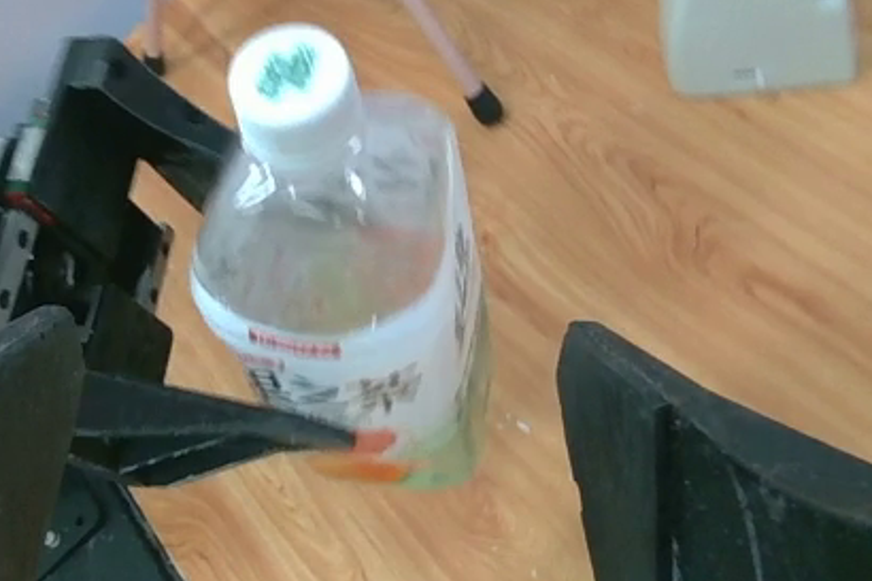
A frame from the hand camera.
How wide must the gripper open to fit around the white cap in mm? Say it as you would aloud. Twenty-eight millimetres.
Is it the bottle at x=339, y=299 or the white cap that's closer to the camera? The white cap.
Checking: how far is the label at x=383, y=375 from my camera right now in mm? Say it as you would aloud. Two hundred fifty-nine millimetres.
